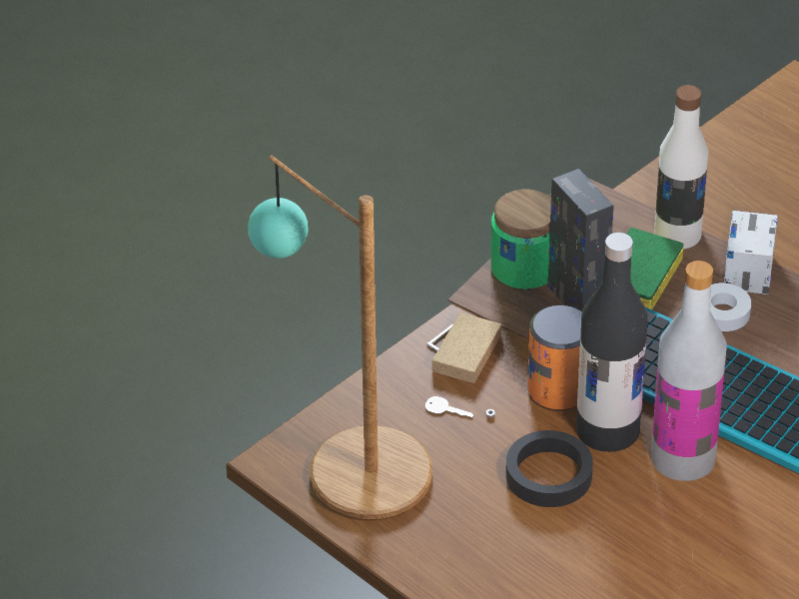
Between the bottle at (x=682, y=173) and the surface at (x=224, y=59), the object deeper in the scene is the surface at (x=224, y=59).
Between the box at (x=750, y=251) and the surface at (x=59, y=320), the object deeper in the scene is the surface at (x=59, y=320).
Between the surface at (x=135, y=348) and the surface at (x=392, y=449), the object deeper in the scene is the surface at (x=135, y=348).
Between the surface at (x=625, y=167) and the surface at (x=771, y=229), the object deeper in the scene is the surface at (x=625, y=167).
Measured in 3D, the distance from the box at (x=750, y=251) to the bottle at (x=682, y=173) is 13 cm.
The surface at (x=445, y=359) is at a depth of 356 cm.
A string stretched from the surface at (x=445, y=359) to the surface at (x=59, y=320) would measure 132 cm.
